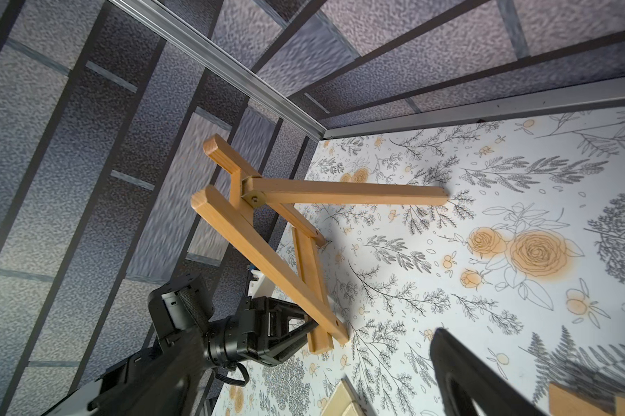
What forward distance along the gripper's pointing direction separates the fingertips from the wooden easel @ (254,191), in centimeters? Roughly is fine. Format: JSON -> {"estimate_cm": 13}
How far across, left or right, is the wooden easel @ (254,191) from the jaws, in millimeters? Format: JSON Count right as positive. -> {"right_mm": -56}
